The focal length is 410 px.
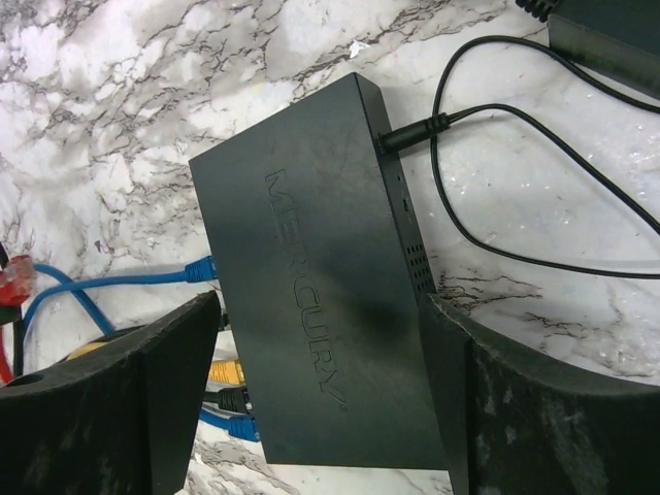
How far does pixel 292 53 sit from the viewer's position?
0.651 feet

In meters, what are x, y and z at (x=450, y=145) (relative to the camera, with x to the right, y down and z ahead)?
(0.048, -0.043, 0.165)

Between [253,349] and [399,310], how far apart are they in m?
0.080

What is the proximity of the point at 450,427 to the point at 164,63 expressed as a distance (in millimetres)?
250

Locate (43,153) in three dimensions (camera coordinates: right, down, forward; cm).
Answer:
(-23.5, -7.9, 32.4)

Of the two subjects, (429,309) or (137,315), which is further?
(137,315)

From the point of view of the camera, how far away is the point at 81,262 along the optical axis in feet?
1.022

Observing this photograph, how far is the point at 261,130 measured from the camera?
0.181m

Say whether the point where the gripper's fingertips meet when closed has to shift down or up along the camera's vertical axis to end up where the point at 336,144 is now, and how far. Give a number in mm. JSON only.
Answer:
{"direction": "up", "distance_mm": 62}

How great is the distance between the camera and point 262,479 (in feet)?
0.782

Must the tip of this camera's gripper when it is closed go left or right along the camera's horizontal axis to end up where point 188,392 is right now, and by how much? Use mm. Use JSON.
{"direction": "left", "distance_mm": 36}

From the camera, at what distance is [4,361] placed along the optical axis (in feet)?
1.292

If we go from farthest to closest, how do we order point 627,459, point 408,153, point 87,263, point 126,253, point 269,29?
1. point 87,263
2. point 126,253
3. point 269,29
4. point 408,153
5. point 627,459

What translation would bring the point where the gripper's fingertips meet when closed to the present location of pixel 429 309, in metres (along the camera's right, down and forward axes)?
(0.037, 0.000, -0.018)

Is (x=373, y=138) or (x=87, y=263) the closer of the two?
(x=373, y=138)

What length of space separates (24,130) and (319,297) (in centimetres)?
32.4

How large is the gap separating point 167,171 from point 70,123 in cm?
11.5

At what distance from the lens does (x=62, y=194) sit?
31.6cm

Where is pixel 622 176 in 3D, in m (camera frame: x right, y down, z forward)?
(0.100, -0.025, 0.138)

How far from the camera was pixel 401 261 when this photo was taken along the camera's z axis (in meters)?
0.155

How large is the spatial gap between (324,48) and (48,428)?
0.181m

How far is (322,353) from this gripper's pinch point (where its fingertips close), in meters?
0.038

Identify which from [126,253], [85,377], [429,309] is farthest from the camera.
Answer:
[126,253]

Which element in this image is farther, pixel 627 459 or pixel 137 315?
pixel 137 315

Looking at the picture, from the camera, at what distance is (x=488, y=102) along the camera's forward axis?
156 mm

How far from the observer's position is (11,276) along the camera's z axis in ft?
0.568

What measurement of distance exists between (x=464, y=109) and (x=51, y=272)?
13.46 inches
